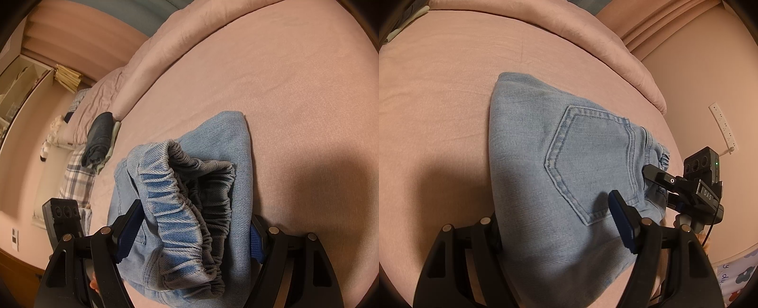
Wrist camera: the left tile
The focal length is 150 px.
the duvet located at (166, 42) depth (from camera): 30.1 centimeters.
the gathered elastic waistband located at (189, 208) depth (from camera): 7.7 centimeters.
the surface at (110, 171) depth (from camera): 42.0 centimeters.
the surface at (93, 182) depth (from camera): 67.1 centimeters.
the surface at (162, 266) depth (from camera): 6.9 centimeters.
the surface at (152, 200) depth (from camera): 8.3 centimeters.
